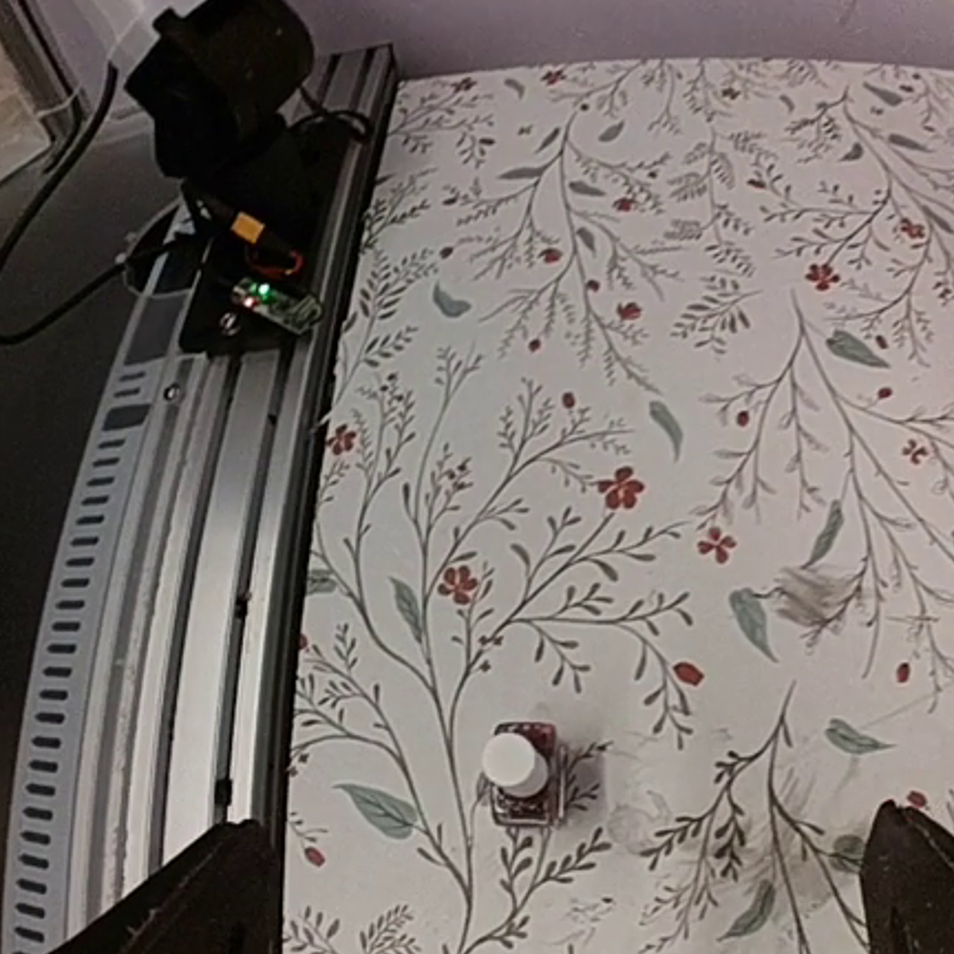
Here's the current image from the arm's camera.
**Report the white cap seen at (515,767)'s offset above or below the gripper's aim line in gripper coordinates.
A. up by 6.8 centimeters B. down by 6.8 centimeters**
B

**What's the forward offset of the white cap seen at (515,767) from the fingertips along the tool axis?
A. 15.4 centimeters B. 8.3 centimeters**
B

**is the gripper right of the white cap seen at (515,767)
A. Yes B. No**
A

